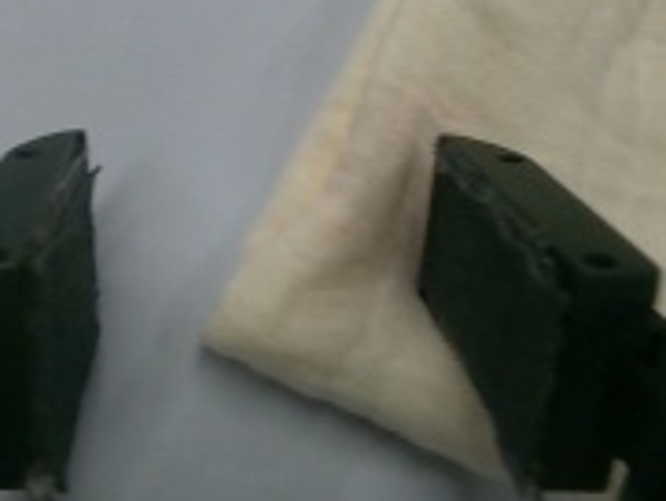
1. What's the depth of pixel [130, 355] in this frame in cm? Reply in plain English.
Along the camera's viewing axis, pixel [130, 355] is 10.3 centimeters out.
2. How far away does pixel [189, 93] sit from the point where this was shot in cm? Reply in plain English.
Seen from the camera, pixel [189, 93] lies at a depth of 12.1 centimeters.
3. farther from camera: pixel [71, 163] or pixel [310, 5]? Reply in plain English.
Of pixel [71, 163] and pixel [310, 5], the more remote from the camera is pixel [310, 5].
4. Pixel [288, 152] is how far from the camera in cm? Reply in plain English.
The distance from the camera to pixel [288, 152] is 11.6 centimeters.
